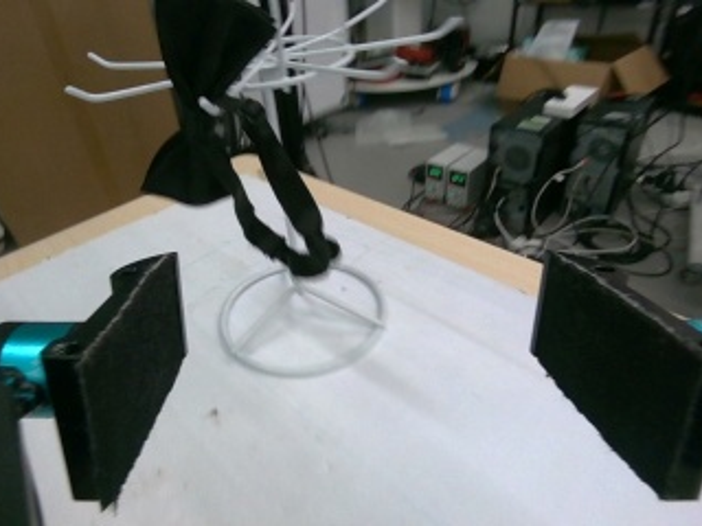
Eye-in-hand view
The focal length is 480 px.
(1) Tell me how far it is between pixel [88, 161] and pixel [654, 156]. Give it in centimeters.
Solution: 228.2
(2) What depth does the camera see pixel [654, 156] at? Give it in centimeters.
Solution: 206.5
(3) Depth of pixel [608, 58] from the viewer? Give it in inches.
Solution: 95.9
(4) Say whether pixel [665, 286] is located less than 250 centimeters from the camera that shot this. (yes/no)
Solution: Yes.
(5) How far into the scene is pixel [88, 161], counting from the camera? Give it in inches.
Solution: 69.5
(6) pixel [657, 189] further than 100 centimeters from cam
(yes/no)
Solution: Yes.
